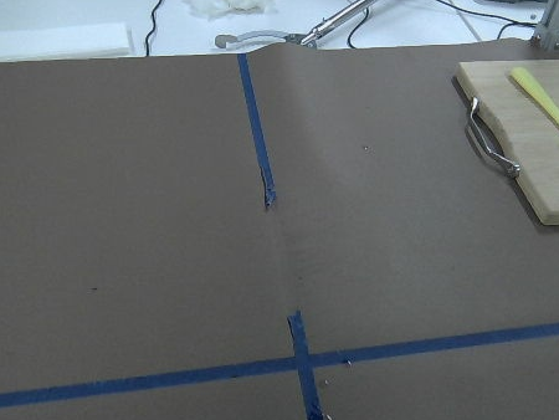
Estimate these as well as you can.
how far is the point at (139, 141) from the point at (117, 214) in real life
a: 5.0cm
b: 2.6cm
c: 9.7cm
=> c
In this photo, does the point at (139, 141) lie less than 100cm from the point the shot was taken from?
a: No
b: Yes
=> b
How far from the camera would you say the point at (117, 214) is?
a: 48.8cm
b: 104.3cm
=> a
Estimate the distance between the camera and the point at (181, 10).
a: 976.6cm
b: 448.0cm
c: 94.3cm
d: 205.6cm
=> c
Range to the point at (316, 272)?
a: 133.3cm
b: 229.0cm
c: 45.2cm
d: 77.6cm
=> c
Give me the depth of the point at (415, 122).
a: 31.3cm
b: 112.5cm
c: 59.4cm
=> c
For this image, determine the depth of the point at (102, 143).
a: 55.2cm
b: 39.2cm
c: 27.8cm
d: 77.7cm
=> a
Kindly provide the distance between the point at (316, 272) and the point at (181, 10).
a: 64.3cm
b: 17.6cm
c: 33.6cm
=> a
